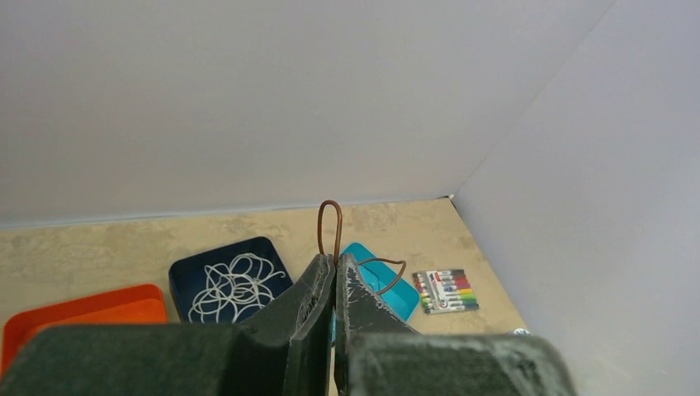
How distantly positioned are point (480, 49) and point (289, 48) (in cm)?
35.3

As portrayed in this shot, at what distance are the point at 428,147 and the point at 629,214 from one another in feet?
1.364

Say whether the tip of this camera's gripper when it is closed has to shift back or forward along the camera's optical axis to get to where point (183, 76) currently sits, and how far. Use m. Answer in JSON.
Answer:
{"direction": "forward", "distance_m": 0.348}

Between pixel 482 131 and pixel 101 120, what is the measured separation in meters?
0.759

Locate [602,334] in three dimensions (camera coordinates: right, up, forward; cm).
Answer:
(50.6, -27.3, 72.0)

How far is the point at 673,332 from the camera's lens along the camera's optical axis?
2.034 feet

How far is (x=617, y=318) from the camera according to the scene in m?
0.694

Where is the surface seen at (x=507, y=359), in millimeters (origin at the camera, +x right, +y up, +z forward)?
(14, -14, 31)

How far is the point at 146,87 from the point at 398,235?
0.608 metres

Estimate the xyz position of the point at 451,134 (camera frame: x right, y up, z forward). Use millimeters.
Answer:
(221, 155, 819)

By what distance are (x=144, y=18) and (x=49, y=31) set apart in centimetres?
10.1

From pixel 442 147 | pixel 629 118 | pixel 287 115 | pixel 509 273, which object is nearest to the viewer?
pixel 287 115

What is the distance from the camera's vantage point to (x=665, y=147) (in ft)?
2.023

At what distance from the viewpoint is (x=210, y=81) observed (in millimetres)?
516

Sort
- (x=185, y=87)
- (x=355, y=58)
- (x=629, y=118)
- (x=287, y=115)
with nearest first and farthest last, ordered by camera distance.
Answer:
(x=185, y=87)
(x=355, y=58)
(x=287, y=115)
(x=629, y=118)

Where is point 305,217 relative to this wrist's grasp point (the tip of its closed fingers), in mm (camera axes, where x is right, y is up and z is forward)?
(-106, -12, 669)

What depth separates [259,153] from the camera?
26.13 inches

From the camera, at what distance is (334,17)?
0.504 meters

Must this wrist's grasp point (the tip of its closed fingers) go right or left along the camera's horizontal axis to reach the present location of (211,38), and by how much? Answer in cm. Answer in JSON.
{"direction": "left", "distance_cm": 18.3}

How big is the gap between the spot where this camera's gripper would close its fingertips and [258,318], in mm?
70

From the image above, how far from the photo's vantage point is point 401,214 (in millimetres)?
933

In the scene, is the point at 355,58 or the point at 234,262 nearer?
the point at 355,58

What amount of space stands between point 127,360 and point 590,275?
884 millimetres

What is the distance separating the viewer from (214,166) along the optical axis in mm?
650

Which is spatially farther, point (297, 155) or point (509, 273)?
point (509, 273)

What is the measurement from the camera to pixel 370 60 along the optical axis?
583 mm

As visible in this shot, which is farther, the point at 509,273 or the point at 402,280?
the point at 509,273
